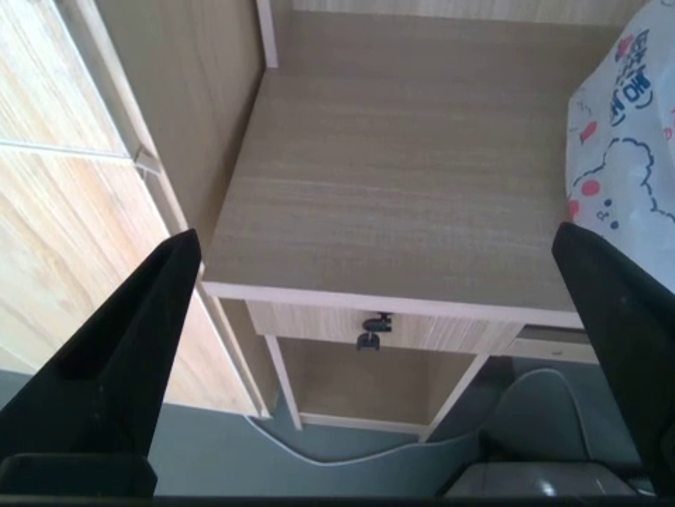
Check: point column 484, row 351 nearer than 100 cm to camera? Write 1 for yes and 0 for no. 1
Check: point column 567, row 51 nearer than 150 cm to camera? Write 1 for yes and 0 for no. 1
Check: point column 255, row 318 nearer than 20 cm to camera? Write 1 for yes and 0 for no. 0
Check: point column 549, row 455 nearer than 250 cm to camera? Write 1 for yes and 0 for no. 1
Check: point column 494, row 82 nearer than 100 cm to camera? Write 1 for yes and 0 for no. 1
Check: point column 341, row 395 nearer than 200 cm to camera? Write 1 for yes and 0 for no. 1
